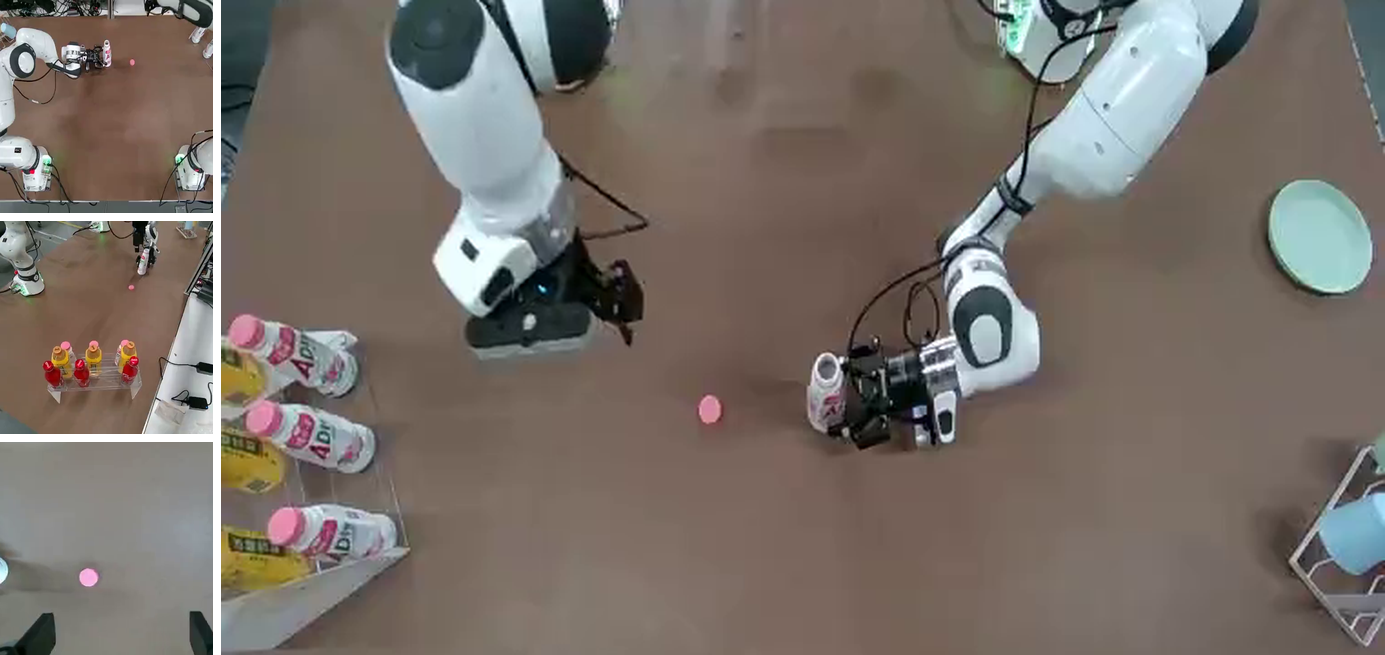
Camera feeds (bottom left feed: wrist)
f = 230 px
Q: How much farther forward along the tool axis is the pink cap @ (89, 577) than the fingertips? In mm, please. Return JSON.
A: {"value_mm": 340}
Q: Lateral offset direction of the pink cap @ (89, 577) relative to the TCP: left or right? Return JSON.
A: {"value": "left"}
